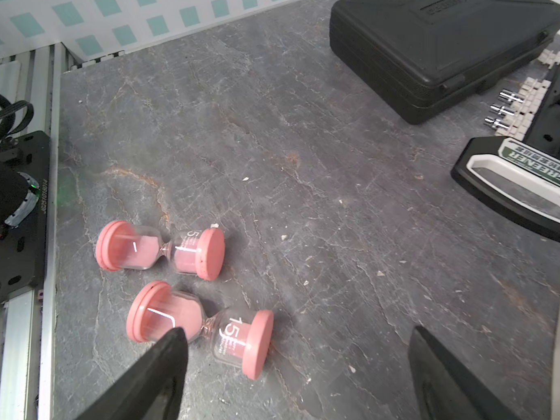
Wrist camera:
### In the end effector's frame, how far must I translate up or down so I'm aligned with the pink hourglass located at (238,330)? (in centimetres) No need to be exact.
Down by 8 cm.

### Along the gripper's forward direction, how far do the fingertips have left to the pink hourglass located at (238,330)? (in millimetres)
Roughly 70 mm.

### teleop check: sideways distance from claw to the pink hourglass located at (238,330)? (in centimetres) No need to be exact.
Left by 4 cm.

